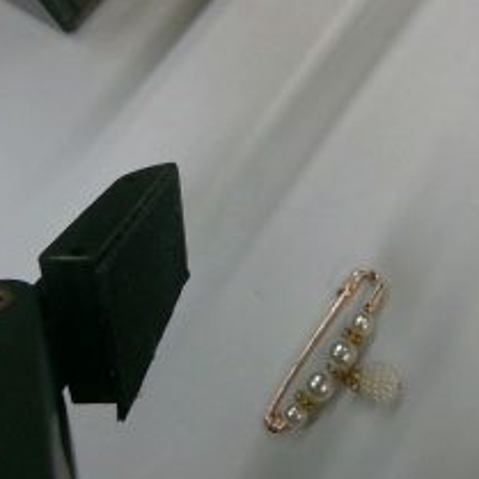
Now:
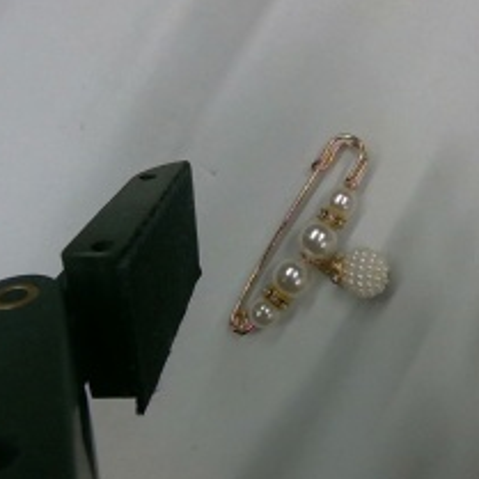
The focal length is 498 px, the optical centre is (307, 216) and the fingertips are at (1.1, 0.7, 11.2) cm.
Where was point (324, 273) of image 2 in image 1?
[345, 383]
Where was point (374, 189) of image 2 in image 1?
[388, 314]
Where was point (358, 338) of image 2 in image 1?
[373, 440]
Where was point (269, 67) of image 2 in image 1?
[305, 212]
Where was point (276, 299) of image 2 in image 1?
[305, 401]
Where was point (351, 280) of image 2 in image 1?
[368, 388]
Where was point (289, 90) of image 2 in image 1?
[321, 231]
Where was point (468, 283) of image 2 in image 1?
[468, 394]
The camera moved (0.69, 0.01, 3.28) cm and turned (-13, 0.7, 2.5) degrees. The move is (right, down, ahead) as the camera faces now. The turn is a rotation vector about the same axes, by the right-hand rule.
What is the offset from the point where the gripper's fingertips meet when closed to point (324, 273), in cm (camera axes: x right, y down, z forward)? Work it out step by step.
Same point in image 1: (345, 383)
Lens distortion: small
With the camera's turn undone = (345, 383) rotated by (13, -0.7, -2.5) degrees = (342, 263)
Disparity in x = 342 - 324 = 18 px
Pixels from centre = 342 - 307 = 35 px
Depth = (focal length · move right - pixels from centre · move ahead) / disparity = (498 · 0.69 - 35 · 3.28) / 18 = (343.62 - 114.8) / 18 = 228.82 / 18 = 12.7 cm
Right of the camera = (x - centre x) · depth / focal length = (324 - 307) · 12.7 / 498 = 0.4 cm
Down from the camera = (y - centre y) · depth / focal length = (273 - 216) · 12.7 / 498 = 1.5 cm
Offset = (right, down, depth) - fingertips = (0.4, 1.5, 12.7) - (1.1, 0.7, 11.2) = (-0.7, 0.8, 1.5) cm
Between the fingers? maybe
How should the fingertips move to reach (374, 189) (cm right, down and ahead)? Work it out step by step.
Same point in image 1: (388, 314)
Lens distortion: small
With the camera's turn undone = (388, 314) rotated by (13, -0.7, -2.5) degrees = (382, 196)
Disparity in x = 382 - 374 = 8 px, too small to triangulate
Depth by eye ≈ 12.8 cm
Right of the camera = (x - centre x) · depth / focal length = (374 - 307) · 12.8 / 498 = 1.7 cm
Down from the camera = (y - centre y) · depth / focal length = (189 - 216) · 12.8 / 498 = -0.7 cm
Offset = (right, down, depth) - fingertips = (1.7, -0.7, 12.8) - (1.1, 0.7, 11.2) = (0.6, -1.4, 1.6) cm
Between the fingers? no
